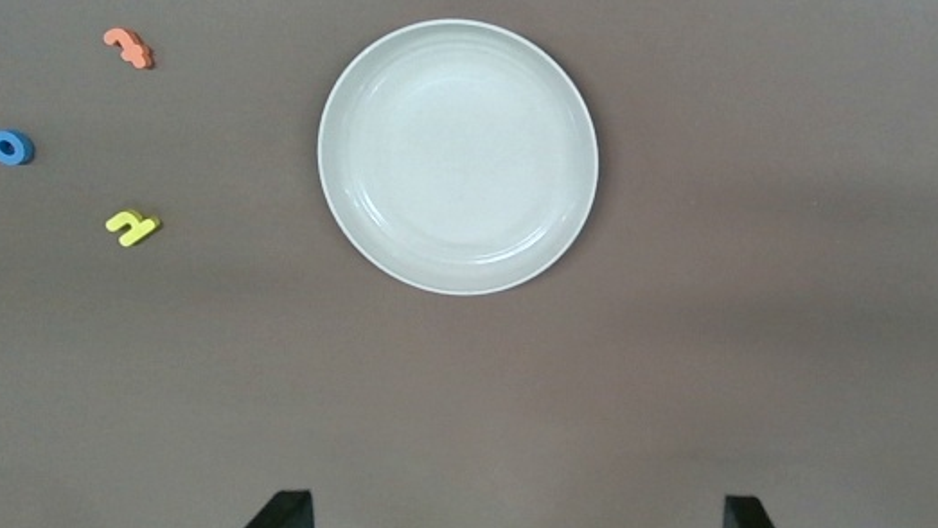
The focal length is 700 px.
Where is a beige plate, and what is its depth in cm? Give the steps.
Pixel: (459, 157)
Endpoints: (318, 158), (599, 158)
Size in the image = 599 − 318 = 281 px
Physical size ≈ 19.9 cm
Depth = focal length × physical size ÷ size in the image = 700 × 19.9 ÷ 281 = 49.6 cm
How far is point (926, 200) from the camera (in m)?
0.527
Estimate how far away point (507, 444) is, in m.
0.601
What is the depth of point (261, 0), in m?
0.478
